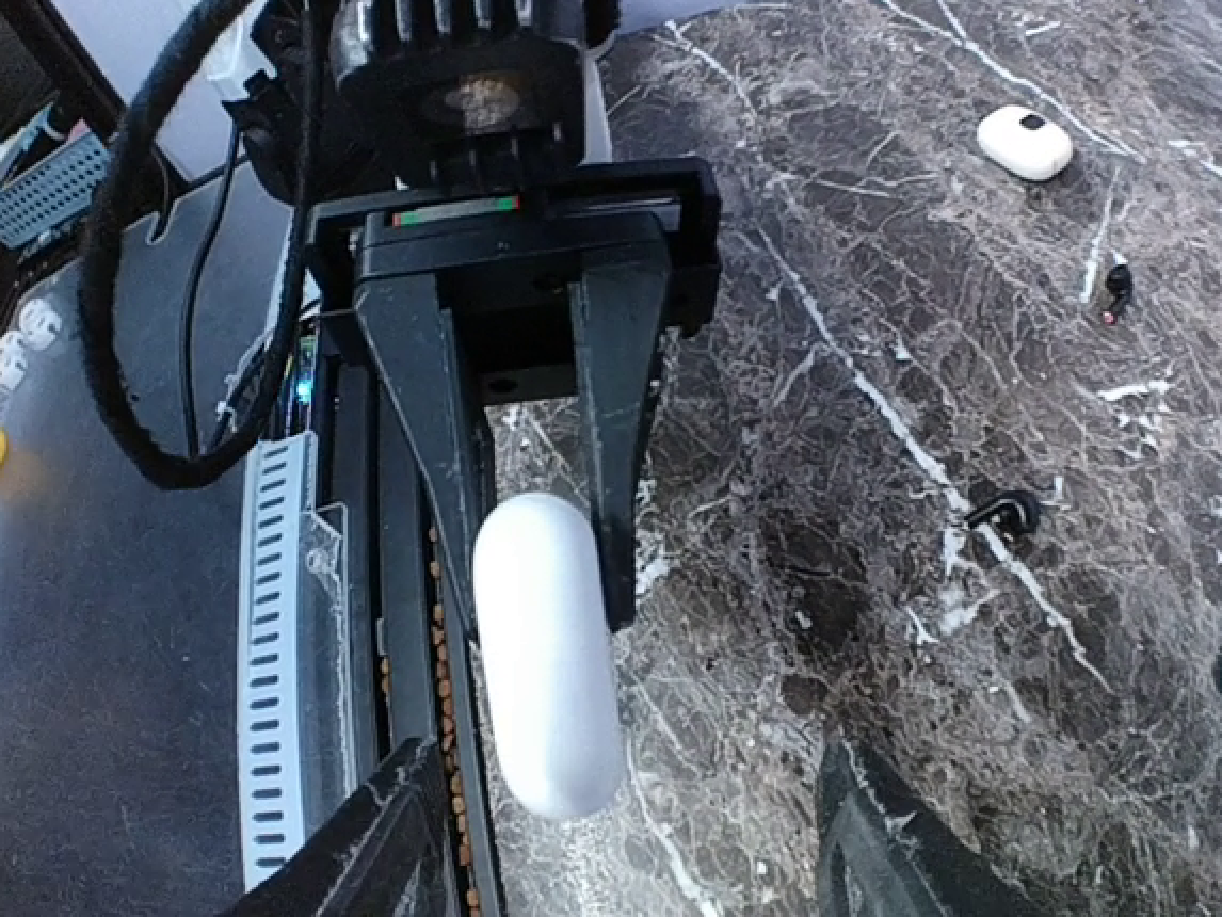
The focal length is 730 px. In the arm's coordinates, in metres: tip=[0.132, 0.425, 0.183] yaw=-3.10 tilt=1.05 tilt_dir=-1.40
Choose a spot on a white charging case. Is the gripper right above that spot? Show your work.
White charging case: at (1016, 137)
Where the gripper would land: (735, 811)
Error right in the image: about 0.186 m
Error up in the image: about 0.308 m
Image right, in the arm's axes = (cos(yaw), sin(yaw)) = (cos(-3.10), sin(-3.10)) = (-0.999, -0.042)
Image up, in the arm's axes = (-sin(yaw), cos(yaw)) = (0.042, -0.999)
Move = error right * image right + error up * image up = 0.186 * (-0.999, -0.042) + 0.308 * (0.042, -0.999) = (-0.173, -0.316) m
New position = tip + move = (0.132, 0.425) + (-0.173, -0.316) = (-0.041, 0.109) m
Distance to move = sqrt((-0.173)^2 + (-0.316)^2) = 0.360 m
Lined up (within 0.02 m)? 0.360 >= 0.02, so no
